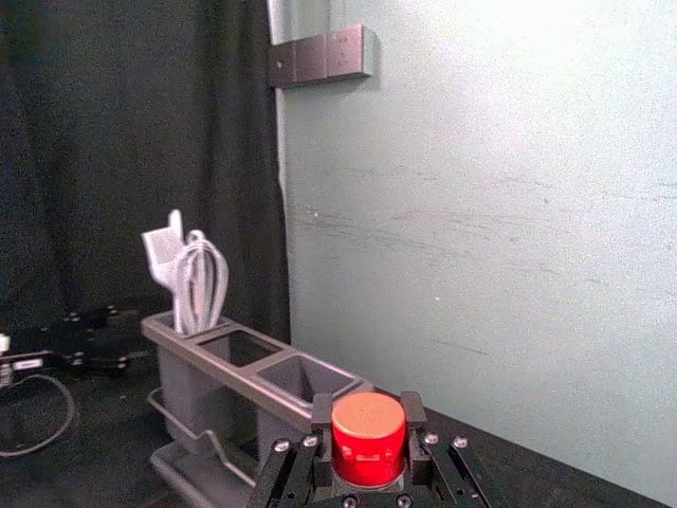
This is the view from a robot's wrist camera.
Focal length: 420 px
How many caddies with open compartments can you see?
One
the surface at (471, 438) further from lens than the surface at (239, 216)
no
Work out how far the cap at (369, 436) is from the camera's viewpoint. I need it in inches. No need to be exact.
5
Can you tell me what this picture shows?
A gripper holds a red, round-topped object near a grey caddy with a white cable bundle in it, beside a pale scuffed wall and a black curtain.
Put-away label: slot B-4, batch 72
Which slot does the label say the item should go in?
The label says it should go in slot B-4.
Taking depth into account, what's the distance between the surface at (589, 280) and the cap at (369, 436), in inches? No need to be exact.
25
Depth check: which is nearer the camera, the surface at (404, 21) or the surface at (589, 280)?
surface at (589, 280)
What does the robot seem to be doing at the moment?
Holding a red cylindrical object
